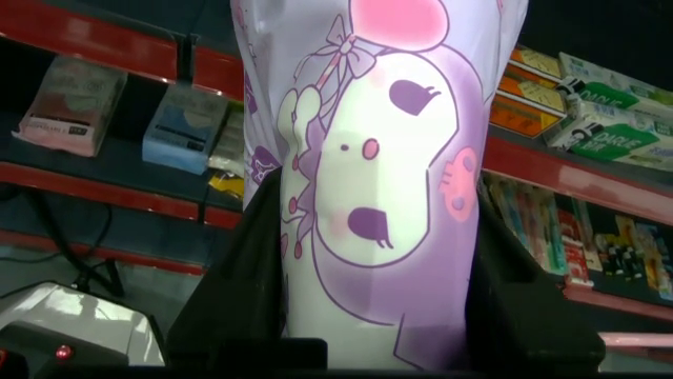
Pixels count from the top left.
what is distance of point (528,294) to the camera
0.077 metres
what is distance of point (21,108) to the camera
0.644 metres
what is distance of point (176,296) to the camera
1.061 metres
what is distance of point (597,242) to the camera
0.929 metres
